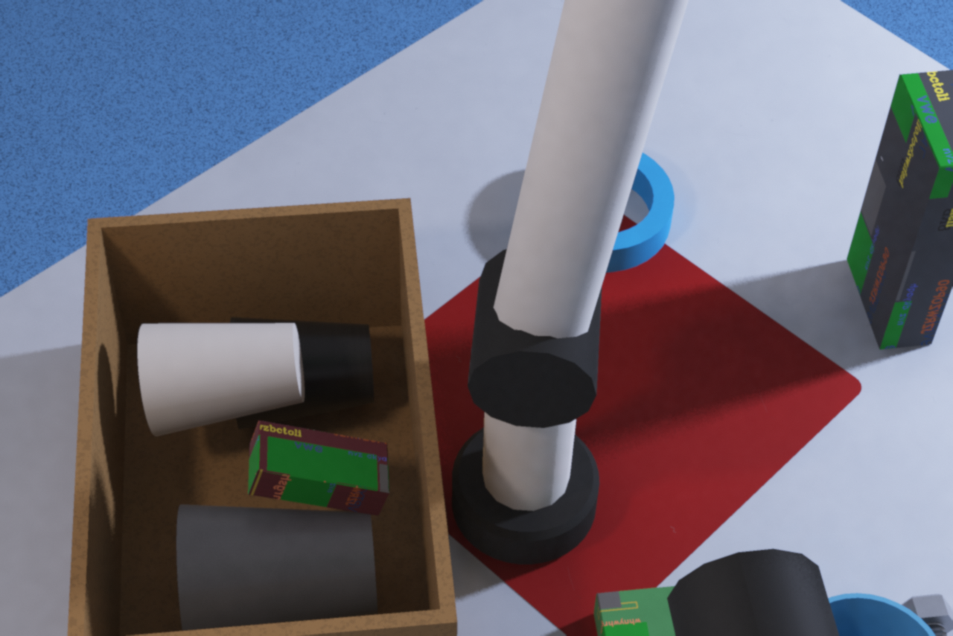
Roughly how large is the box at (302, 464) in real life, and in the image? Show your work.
Actual size ≈ 7.9 cm
Edge pixels: (249, 456), (388, 479)
Size in the image = sqrt((388 - 249)^2 + (479 - 456)^2) = 141 px
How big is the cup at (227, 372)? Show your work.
Actual size ≈ 9.4 cm
Edge pixels: (139, 381), (301, 365)
Size in the image = sqrt((301 - 139)^2 + (381 - 365)^2) = 163 px
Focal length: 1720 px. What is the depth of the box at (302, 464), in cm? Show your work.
Depth = focal length * actual size / size in the image = 1720 * 7.9 / 141 = 96.4 cm
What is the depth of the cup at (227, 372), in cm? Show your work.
Depth = focal length * actual size / size in the image = 1720 * 9.4 / 163 = 99.2 cm
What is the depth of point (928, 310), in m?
1.130
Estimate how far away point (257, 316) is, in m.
1.137
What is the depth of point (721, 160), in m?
1.267
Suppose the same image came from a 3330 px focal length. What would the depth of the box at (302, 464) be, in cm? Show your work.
Depth = focal length * actual size / size in the image = 3330 * 7.9 / 141 = 186.6 cm
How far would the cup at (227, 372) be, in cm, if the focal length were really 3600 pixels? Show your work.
Depth = focal length * actual size / size in the image = 3600 * 9.4 / 163 = 207.6 cm
